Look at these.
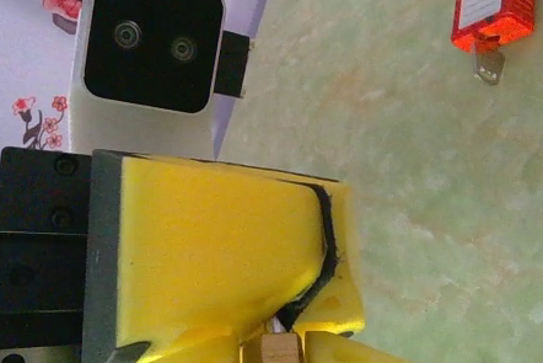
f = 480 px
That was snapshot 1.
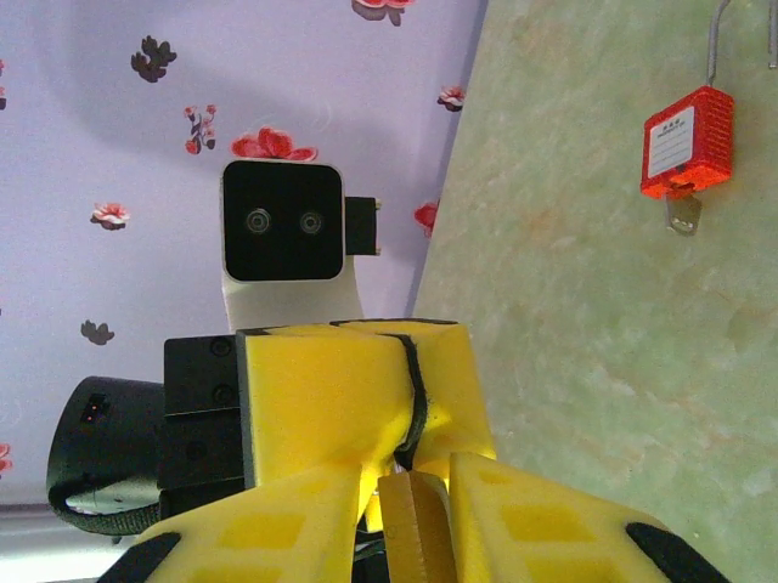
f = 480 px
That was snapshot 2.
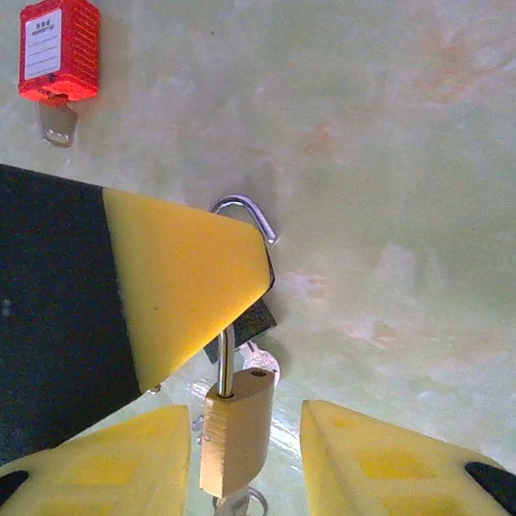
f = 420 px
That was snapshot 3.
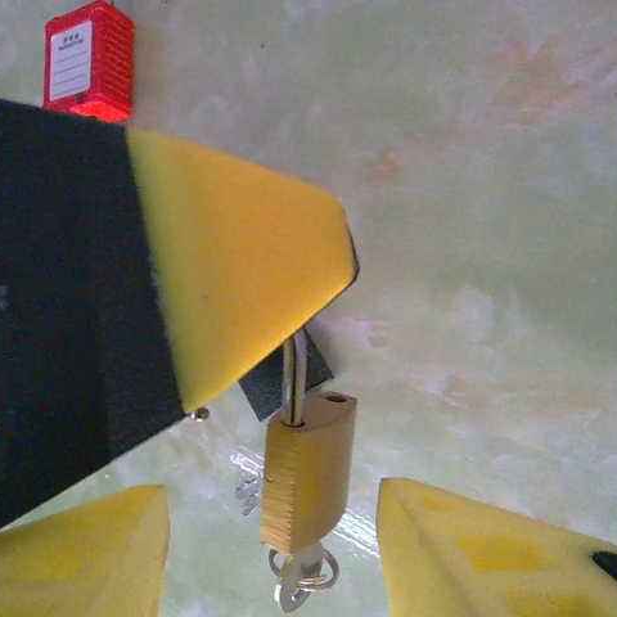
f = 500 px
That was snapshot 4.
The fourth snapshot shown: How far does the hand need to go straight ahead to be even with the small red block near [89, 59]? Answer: Looks like 0.171 m.
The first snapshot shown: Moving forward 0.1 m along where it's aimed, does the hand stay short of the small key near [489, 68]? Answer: Yes.
